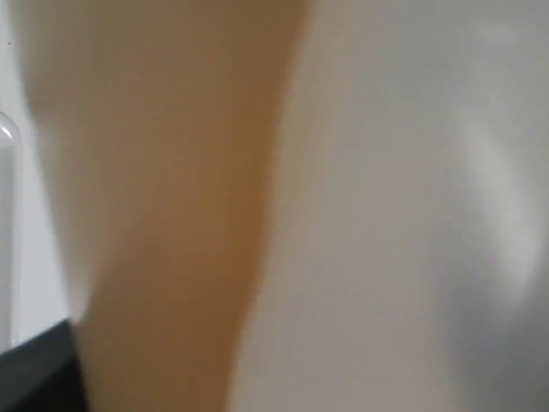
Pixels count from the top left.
| the spot at (7,98)/the spot at (46,263) closer to camera | spot at (7,98) |
| the spot at (18,311) or the spot at (8,90) farther away | spot at (18,311) |
| depth reading for the spot at (30,130) (cm) | 30.4 |
| true distance the spot at (30,130) to the spot at (46,263) (cm) | 11.1 |
| the spot at (4,93) distance from lens (cm) | 27.4 |
| range the spot at (8,90) to the spot at (7,98) (cm) | 0.5 |
| the spot at (18,311) → the spot at (4,93) length (cm) | 15.8 |
